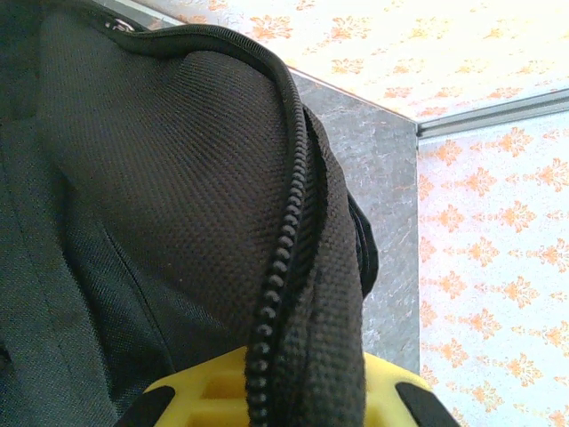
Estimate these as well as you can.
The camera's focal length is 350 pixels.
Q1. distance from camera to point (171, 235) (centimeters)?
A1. 9.9 centimeters.

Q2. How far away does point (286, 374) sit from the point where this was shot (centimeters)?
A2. The depth is 6.0 centimeters.

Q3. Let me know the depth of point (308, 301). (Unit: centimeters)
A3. Somewhere near 6.8 centimeters.

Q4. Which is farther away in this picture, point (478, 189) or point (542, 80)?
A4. Point (478, 189) sits farther back.

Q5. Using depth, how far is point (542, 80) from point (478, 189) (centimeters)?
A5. Close to 22.3 centimeters.

